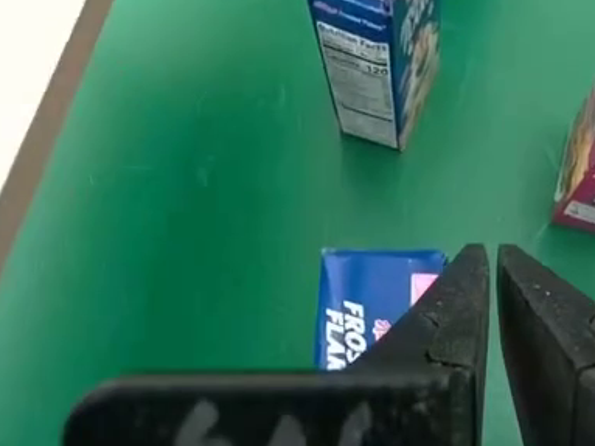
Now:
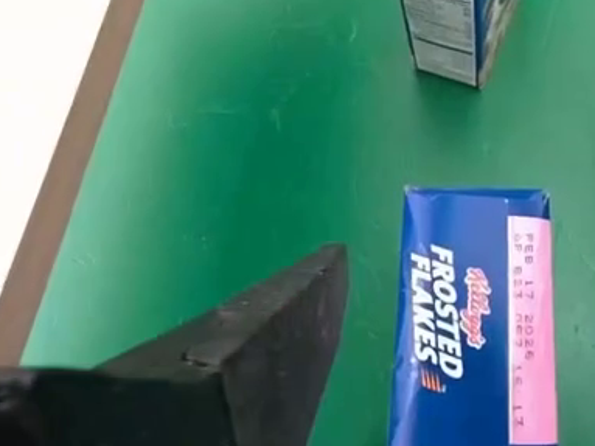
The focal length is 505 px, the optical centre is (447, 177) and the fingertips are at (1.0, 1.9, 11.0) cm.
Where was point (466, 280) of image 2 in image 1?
[374, 331]
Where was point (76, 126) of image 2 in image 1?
[12, 199]
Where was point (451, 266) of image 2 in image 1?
[361, 319]
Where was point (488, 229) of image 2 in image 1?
[394, 285]
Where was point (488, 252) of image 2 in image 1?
[393, 305]
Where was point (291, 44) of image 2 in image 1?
[220, 106]
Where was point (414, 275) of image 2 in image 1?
[328, 328]
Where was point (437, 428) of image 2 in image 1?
out of view
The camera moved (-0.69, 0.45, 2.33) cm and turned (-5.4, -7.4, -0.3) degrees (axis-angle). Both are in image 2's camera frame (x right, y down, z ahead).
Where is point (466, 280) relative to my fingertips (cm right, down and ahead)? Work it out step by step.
Same point in image 1: (374, 331)
Lens distortion: small
Corrected for the turn = (374, 331) rotated by (5.4, 7.4, 0.3) degrees = (440, 279)
Disparity in x = 440 − 466 = -26 px
Pixels from centre = 440 − 447 = -7 px
Depth = (focal length × move right − pixels from centre × move ahead) / disparity = (505 × (-0.69) − (-7) × 2.33) / (-26) = (-348.45 − (-16.31)) / (-26) = -332.14 / (-26) = 12.8 cm
Right of the camera = (x − centre x) × depth / focal length = (466 − 447) × 12.8 / 505 = 0.5 cm
Down from the camera = (y − centre y) × depth / focal length = (280 − 177) × 12.8 / 505 = 2.6 cm
Offset = (right, down, depth) − fingertips = (0.5, 2.6, 12.8) − (1.0, 1.9, 11.0) = (-0.5, 0.7, 1.8) cm
Between the fingers? maybe
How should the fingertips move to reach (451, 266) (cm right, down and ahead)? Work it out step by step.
Same point in image 1: (361, 319)
Lens distortion: small
Corrected for the turn = (361, 319) rotated by (5.4, 7.4, 0.3) degrees = (428, 267)
Disparity in x = 428 − 451 = -23 px
Pixels from centre = 428 − 447 = -19 px
Depth = (focal length × move right − pixels from centre × move ahead) / disparity = (505 × (-0.69) − (-19) × 2.33) / (-23) = (-348.45 − (-44.27)) / (-23) = -304.18 / (-23) = 13.2 cm
Right of the camera = (x − centre x) × depth / focal length = (451 − 447) × 13.2 / 505 = 0.1 cm
Down from the camera = (y − centre y) × depth / focal length = (266 − 177) × 13.2 / 505 = 2.3 cm
Offset = (right, down, depth) − fingertips = (0.1, 2.3, 13.2) − (1.0, 1.9, 11.0) = (-0.9, 0.4, 2.2) cm
Between the fingers? no
